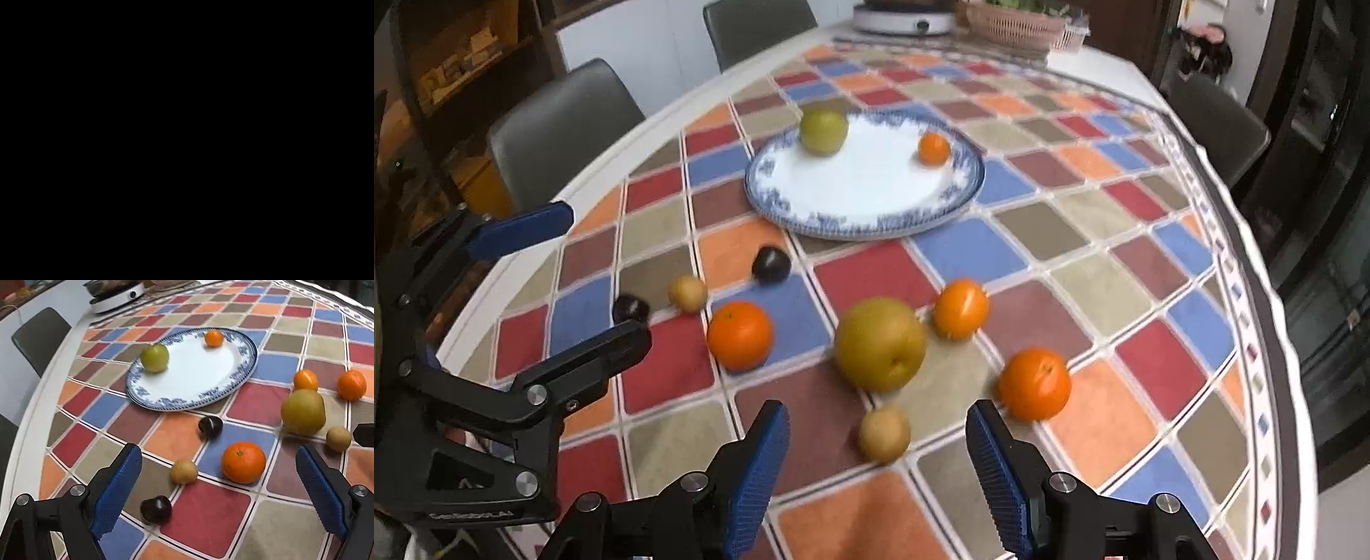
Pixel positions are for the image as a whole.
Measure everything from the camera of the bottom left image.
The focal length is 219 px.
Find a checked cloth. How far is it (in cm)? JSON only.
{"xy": [207, 522], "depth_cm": 17.0}
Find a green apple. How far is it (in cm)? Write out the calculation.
Location: (155, 358)
Opposite edges: (151, 345), (159, 373)
Size in the image = sqrt((159 - 151)^2 + (373 - 345)^2) = 29 px
Real size ≈ 4.8 cm
Depth = focal length * real size / size in the image = 219 * 4.8 / 29 = 36.2 cm
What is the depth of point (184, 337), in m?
0.419
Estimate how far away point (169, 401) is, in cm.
28.5
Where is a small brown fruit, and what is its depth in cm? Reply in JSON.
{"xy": [183, 470], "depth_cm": 19.3}
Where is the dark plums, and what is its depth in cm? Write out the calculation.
Location: (211, 426)
Opposite edges: (198, 427), (222, 427)
Size in the image = 222 - 198 = 24 px
Real size ≈ 2.6 cm
Depth = focal length * real size / size in the image = 219 * 2.6 / 24 = 23.7 cm
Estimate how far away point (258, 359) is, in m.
0.341
